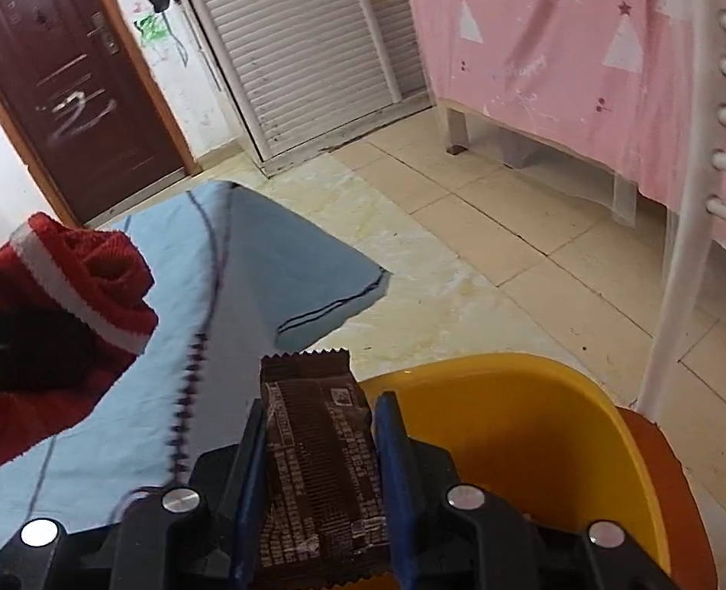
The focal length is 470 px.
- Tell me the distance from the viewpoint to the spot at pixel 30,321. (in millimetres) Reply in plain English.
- Looks like 90 mm.
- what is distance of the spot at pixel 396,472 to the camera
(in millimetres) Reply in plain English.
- About 88 mm from the camera.
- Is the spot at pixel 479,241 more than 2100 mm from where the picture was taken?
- nope
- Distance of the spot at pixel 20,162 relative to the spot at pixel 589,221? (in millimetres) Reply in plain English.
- approx 2789 mm
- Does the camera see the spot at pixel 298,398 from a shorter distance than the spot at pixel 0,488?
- yep
